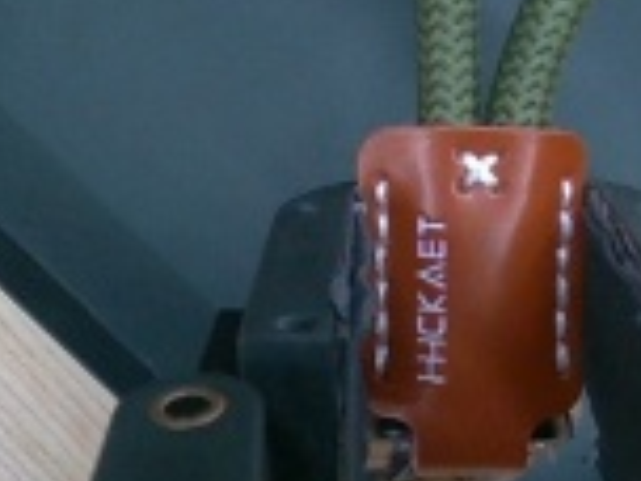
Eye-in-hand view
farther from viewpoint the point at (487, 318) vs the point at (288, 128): the point at (288, 128)
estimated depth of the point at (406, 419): 95 mm
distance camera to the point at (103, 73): 189 mm
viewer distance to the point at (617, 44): 185 mm
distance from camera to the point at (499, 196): 93 mm
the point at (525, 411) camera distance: 94 mm
